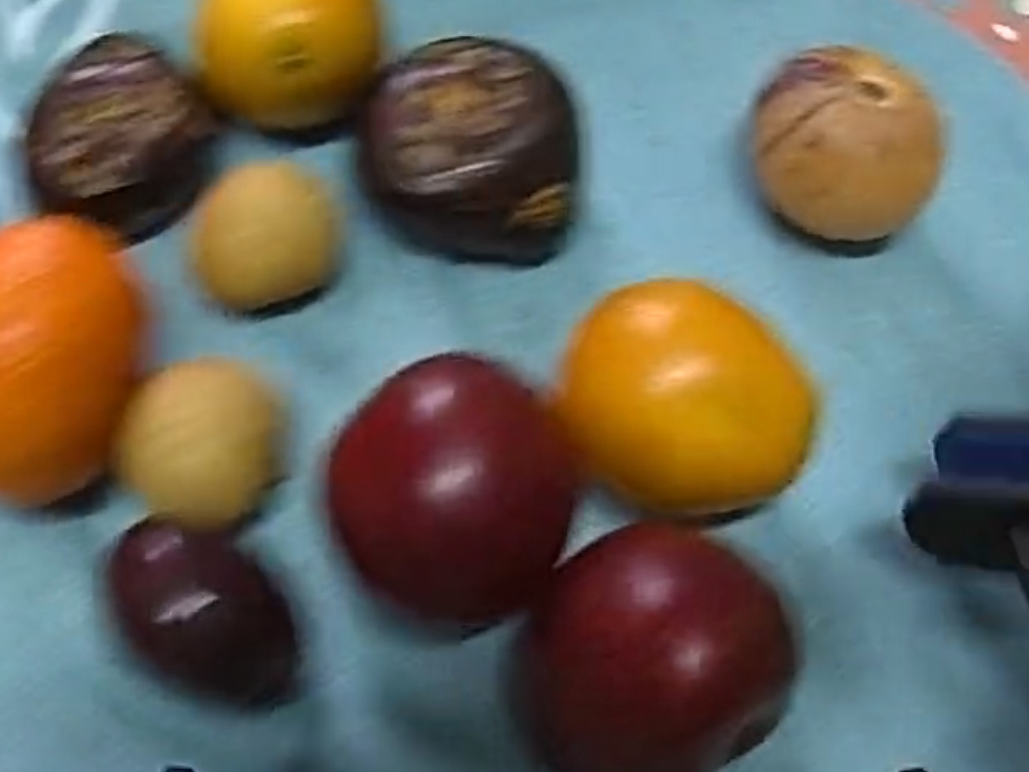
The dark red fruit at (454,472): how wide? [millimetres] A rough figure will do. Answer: 37
